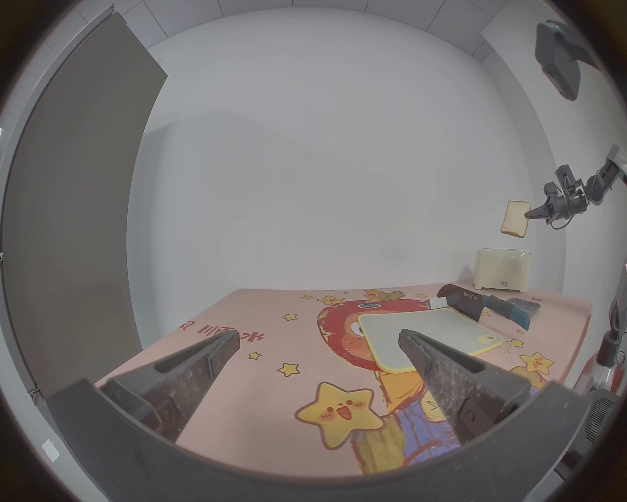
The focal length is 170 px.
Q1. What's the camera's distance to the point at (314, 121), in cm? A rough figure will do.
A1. 61 centimetres.

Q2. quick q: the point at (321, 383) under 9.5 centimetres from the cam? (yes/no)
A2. No.

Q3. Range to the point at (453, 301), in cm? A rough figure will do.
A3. 36 centimetres.

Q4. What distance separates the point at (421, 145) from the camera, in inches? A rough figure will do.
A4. 24 inches.

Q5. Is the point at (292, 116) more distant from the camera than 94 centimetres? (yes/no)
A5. No.

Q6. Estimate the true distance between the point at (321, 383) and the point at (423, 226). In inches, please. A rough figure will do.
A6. 28 inches.

